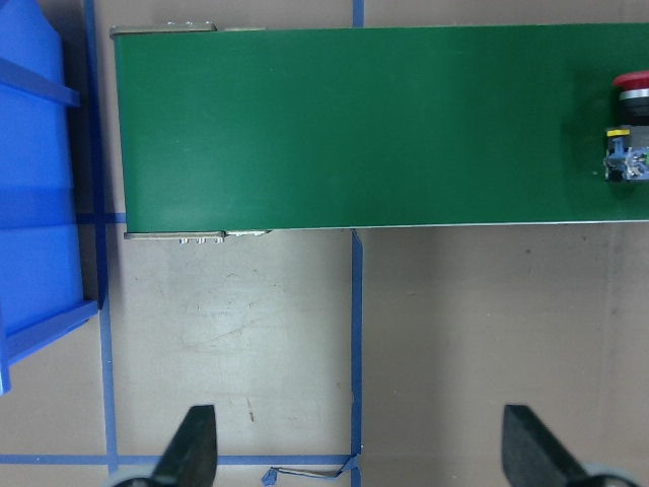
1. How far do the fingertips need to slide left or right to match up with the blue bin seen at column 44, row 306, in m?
left 0.242
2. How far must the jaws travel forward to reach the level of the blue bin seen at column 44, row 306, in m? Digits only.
0.215
